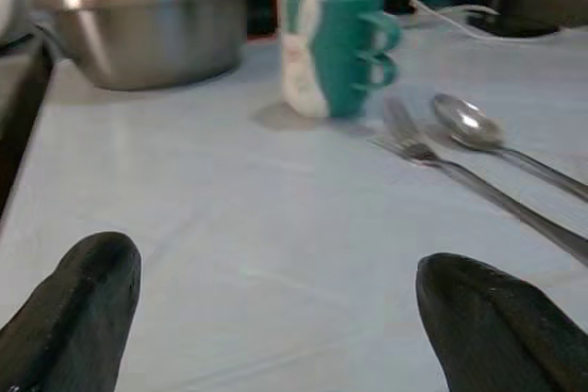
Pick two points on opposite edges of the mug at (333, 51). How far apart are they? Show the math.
True size: about 8.7 cm
Opposite edges: (281, 51), (388, 51)
Size in the image = 388 - 281 = 107 px
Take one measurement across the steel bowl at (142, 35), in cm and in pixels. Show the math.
True size: about 21.9 cm
Opposite edges: (59, 35), (245, 35)
Size in the image = 245 - 59 = 186 px
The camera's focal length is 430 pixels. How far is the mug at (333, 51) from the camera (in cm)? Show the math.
Depth = focal length * true size / size in the image = 430 * 8.7 / 107 = 35.0 cm
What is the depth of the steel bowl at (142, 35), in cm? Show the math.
Depth = focal length * true size / size in the image = 430 * 21.9 / 186 = 50.6 cm
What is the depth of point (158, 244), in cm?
24.0
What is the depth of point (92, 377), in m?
0.07
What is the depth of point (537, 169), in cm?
28.3
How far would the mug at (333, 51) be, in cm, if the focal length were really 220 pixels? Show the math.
Depth = focal length * true size / size in the image = 220 * 8.7 / 107 = 17.9 cm
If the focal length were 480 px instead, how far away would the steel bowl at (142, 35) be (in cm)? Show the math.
Depth = focal length * true size / size in the image = 480 * 21.9 / 186 = 56.5 cm
